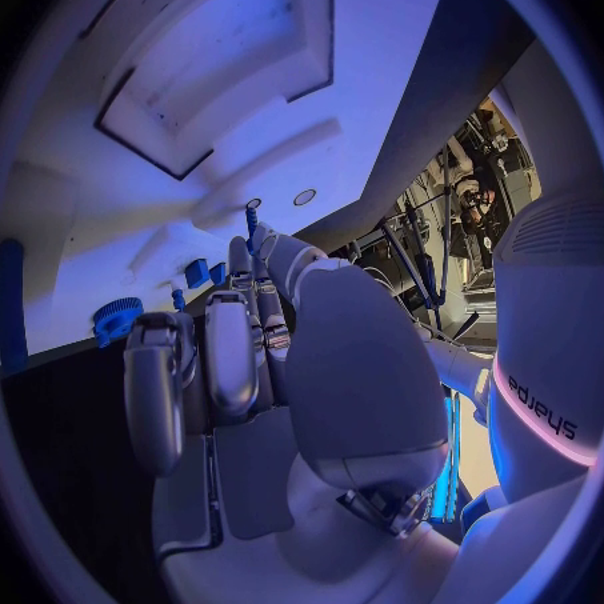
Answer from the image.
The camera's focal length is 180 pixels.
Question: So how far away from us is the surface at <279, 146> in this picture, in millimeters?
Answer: 89 mm

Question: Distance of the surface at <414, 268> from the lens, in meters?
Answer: 0.594 m

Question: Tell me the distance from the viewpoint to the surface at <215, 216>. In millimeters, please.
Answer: 118 mm

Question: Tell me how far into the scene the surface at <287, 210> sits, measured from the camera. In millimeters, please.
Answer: 168 mm

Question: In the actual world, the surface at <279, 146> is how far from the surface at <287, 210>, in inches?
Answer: 3.1 in

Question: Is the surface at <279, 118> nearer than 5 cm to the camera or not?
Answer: no

